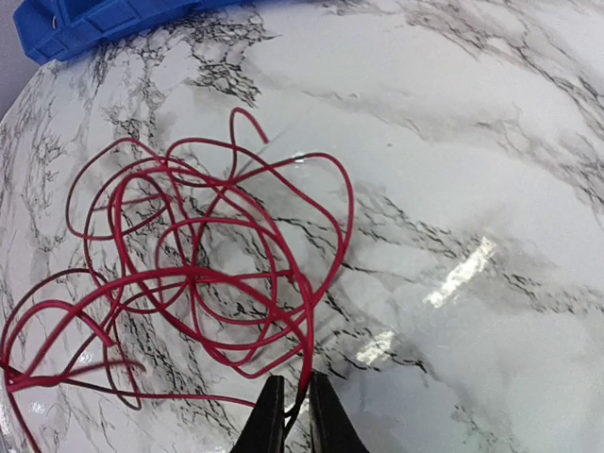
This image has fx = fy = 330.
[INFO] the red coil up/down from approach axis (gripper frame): 4.0 cm up
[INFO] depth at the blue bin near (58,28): 25.2 cm
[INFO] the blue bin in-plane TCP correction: 26.5 cm to the left, 17.5 cm up
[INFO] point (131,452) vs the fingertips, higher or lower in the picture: lower
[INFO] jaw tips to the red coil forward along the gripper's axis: 11.3 cm
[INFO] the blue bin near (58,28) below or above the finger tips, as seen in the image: above
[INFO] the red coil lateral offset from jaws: 7.0 cm to the left
